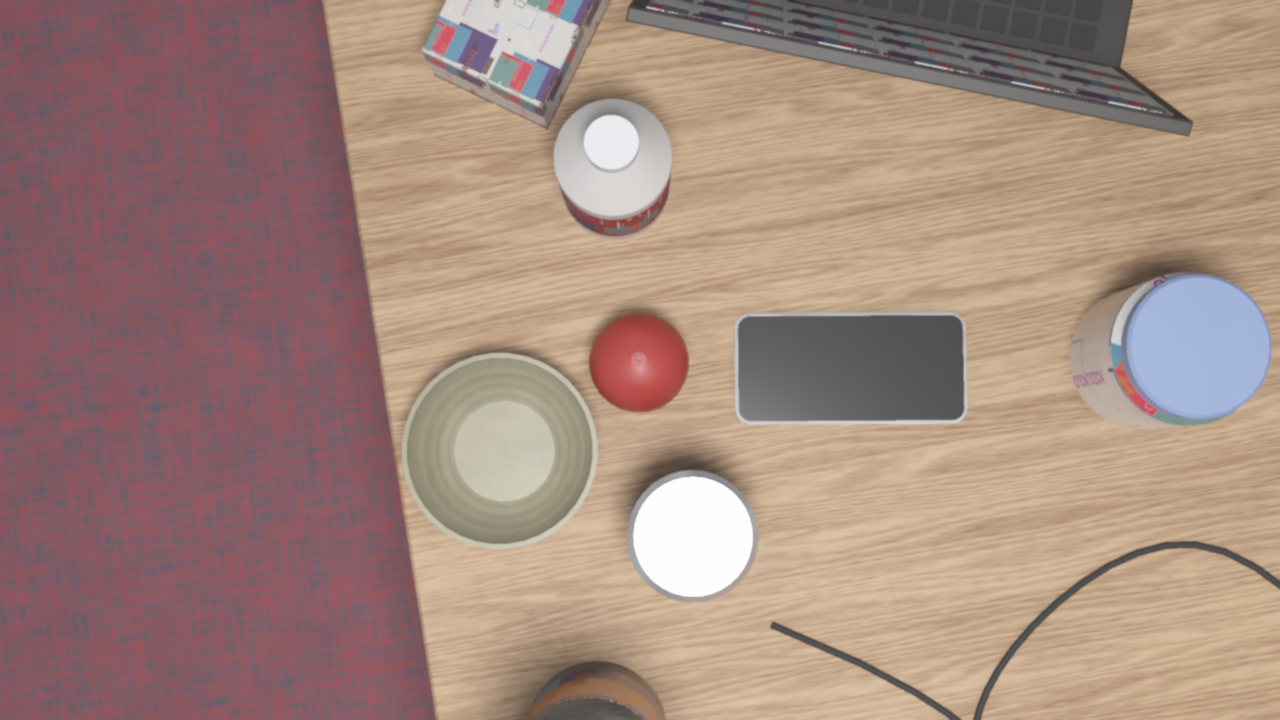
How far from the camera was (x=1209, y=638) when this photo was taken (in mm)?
975

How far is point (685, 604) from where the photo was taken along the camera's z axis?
97.7cm

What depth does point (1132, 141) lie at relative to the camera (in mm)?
997

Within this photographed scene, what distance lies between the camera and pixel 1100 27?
98.9 cm

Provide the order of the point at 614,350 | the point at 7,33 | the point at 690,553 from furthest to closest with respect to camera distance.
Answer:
the point at 7,33
the point at 614,350
the point at 690,553

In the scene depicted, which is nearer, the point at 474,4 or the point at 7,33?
the point at 474,4

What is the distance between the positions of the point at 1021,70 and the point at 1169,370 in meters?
0.188

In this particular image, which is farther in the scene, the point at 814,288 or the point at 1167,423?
the point at 814,288

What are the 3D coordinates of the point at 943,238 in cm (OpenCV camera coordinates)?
(19.3, -7.7, 99.3)

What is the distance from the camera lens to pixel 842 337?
98.0 centimetres

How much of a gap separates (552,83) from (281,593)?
84.7 centimetres

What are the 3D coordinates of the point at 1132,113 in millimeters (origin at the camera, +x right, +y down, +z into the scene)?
(258, -129, 815)

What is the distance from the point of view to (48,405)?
162.1 centimetres

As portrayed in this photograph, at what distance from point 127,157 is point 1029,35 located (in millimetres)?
1019

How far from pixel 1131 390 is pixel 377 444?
916 mm

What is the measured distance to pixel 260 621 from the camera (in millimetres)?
1605

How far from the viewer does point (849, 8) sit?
991 mm
